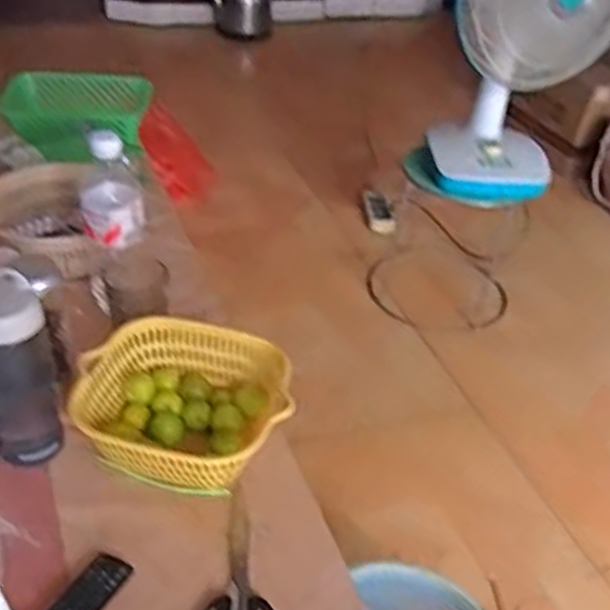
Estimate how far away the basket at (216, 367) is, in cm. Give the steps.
Edge pixels: (66, 405), (294, 405)
Real size: about 23.7 cm
Apparent size = 294 - 66 = 228 px
Focal length: about 730 px
Depth = focal length * real size / apparent size = 730 * 23.7 / 228 = 75.9 cm
